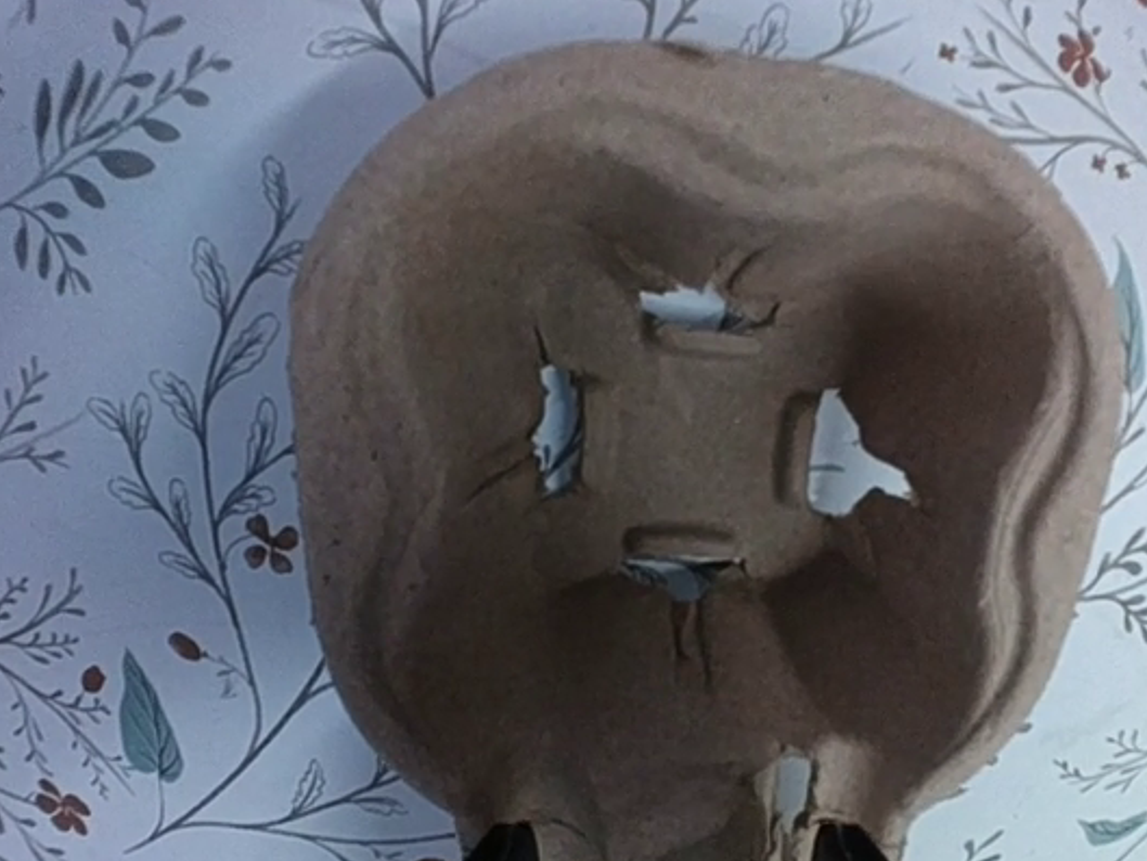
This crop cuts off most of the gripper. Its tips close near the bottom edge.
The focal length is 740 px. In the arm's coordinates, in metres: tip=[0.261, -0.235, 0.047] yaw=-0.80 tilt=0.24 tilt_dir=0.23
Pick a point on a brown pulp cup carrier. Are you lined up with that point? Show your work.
Brown pulp cup carrier: at (881, 640)
Going straight down, the gripper lands at: (674, 842)
Error right in the image: about 0.038 m
Error up in the image: about 0.019 m
Image right, in the arm's axes = (cos(yaw), sin(yaw)) = (cos(-0.80), sin(-0.80)) = (0.697, -0.717)
Image up, in the arm's axes = (-sin(yaw), cos(yaw)) = (0.717, 0.697)
Move = error right * image right + error up * image up = 0.038 * (0.697, -0.717) + 0.019 * (0.717, 0.697) = (0.040, -0.014) m
Target = tip + move = (0.261, -0.235) + (0.040, -0.014) = (0.301, -0.249) m
Length of the move = sqrt(0.040^2 + (-0.014)^2) = 0.042 m
Lined up (within 0.02 m)? 0.042 >= 0.02, so no
